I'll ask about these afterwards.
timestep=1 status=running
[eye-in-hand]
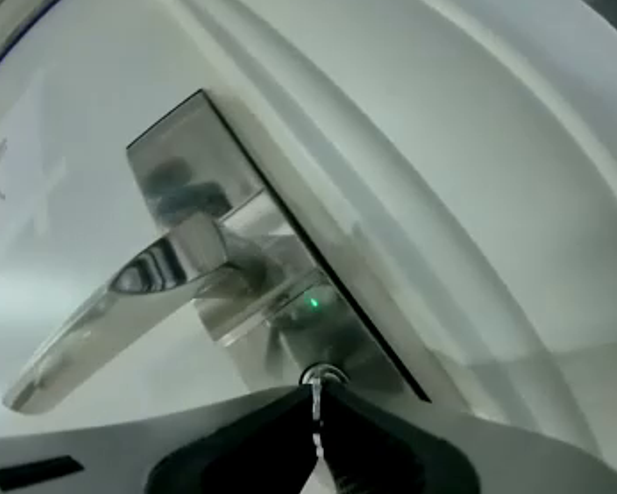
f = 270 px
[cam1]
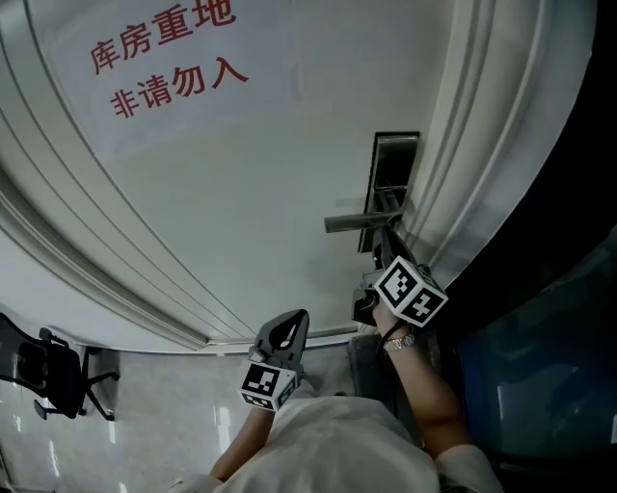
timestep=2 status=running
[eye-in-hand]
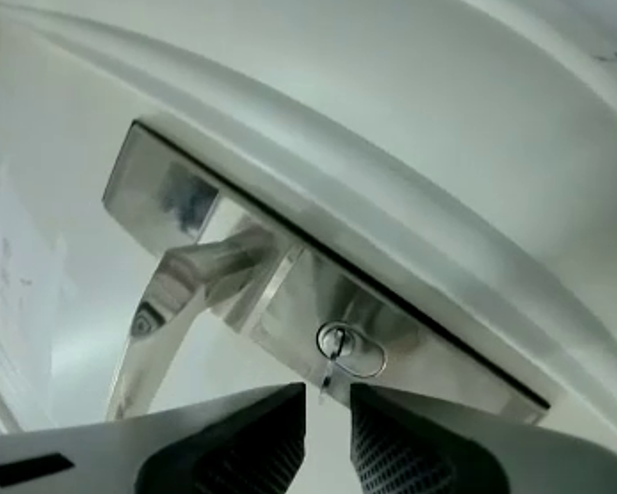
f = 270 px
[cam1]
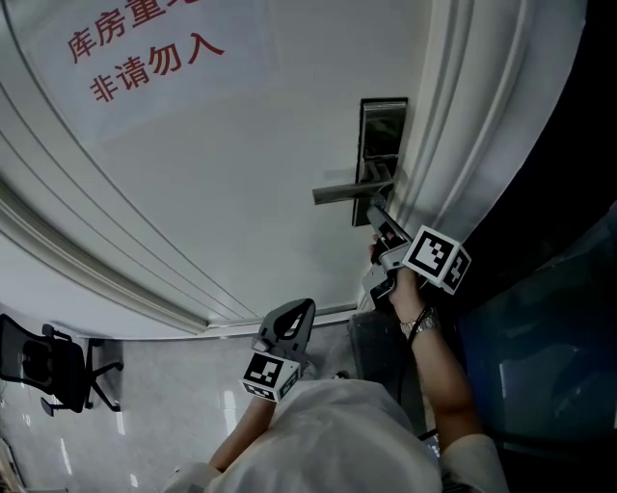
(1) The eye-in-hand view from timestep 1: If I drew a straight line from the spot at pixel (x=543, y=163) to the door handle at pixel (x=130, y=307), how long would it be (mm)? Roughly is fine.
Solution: 160
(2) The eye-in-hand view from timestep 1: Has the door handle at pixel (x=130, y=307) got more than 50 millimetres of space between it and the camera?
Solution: Yes.
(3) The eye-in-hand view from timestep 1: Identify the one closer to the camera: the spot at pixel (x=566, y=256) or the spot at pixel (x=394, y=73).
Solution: spot at pixel (x=566, y=256)
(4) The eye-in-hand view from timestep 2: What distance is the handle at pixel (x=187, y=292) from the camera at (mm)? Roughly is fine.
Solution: 94
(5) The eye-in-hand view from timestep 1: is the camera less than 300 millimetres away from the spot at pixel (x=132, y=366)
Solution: Yes.
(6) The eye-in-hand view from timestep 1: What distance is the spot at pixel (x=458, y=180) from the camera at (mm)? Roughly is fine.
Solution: 96
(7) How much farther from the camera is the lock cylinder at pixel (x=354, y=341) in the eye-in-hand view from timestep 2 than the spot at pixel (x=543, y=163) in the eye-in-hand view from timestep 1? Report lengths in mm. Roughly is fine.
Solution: 48
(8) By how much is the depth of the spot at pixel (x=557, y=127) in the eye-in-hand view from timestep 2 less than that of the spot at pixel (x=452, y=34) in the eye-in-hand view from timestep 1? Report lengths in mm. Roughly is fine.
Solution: 29
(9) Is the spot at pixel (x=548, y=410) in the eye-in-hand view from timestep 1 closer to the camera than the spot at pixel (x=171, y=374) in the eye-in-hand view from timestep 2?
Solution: Yes.
